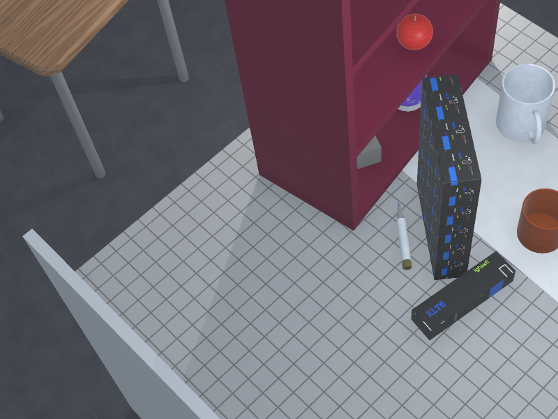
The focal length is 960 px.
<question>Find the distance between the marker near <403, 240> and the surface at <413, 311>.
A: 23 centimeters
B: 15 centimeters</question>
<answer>B: 15 centimeters</answer>
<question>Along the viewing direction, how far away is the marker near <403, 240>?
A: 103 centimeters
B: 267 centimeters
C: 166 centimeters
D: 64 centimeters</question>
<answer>C: 166 centimeters</answer>
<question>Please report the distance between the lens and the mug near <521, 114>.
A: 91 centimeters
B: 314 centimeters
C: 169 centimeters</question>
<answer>C: 169 centimeters</answer>
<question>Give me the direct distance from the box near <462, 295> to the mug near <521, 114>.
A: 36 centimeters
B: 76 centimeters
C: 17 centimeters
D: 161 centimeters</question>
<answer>A: 36 centimeters</answer>
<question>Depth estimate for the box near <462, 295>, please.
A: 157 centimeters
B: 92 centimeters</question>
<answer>A: 157 centimeters</answer>
